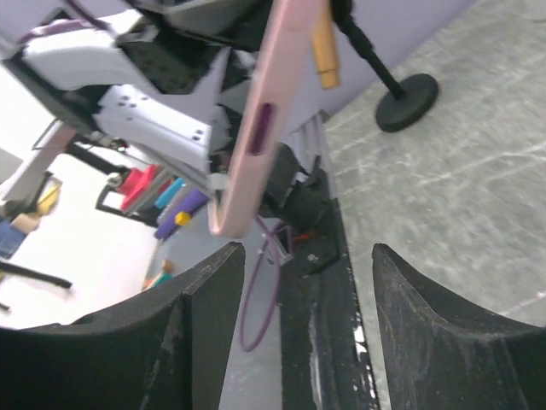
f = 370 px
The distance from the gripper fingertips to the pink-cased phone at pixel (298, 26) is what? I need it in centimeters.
8.2 cm
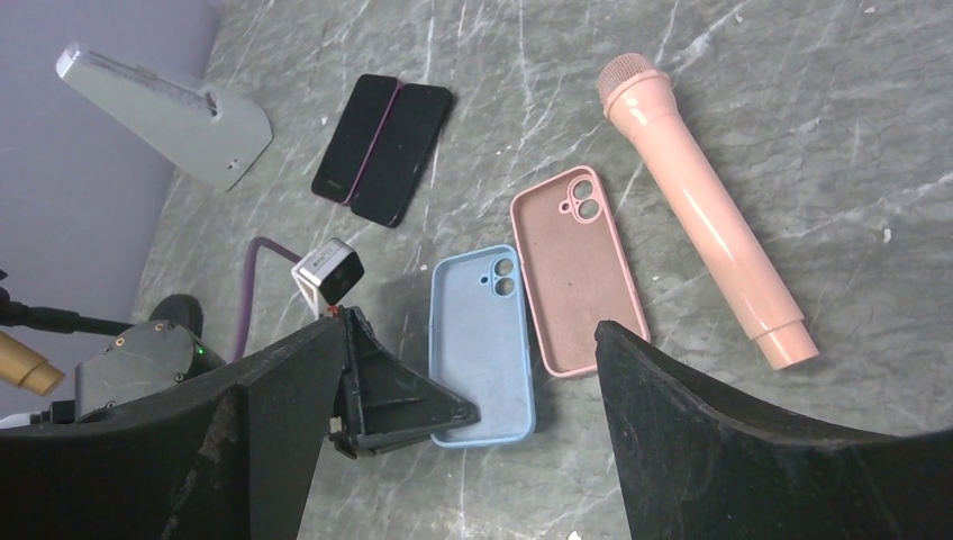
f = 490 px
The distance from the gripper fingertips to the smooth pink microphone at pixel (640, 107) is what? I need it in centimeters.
24.5 cm
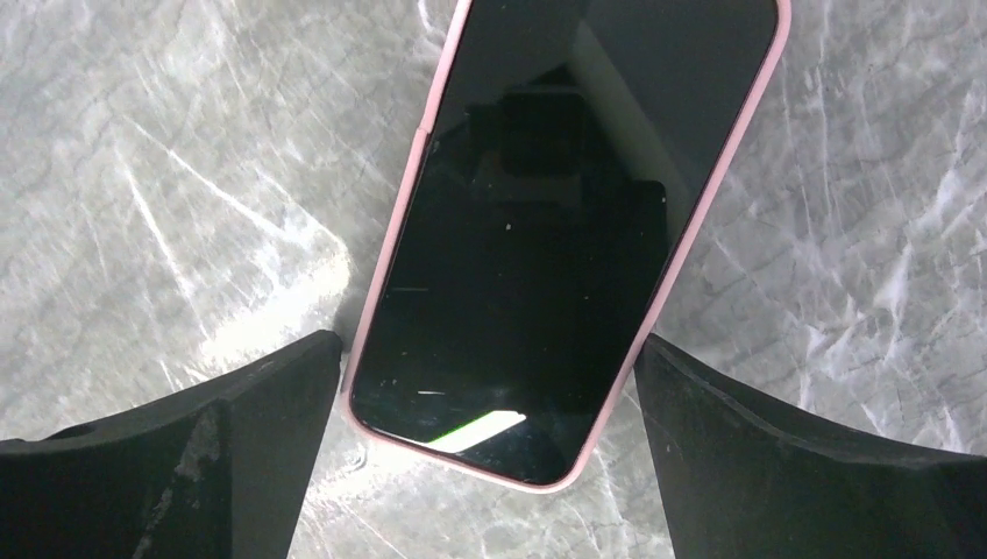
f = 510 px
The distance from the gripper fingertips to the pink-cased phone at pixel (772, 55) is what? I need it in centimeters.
10.5 cm
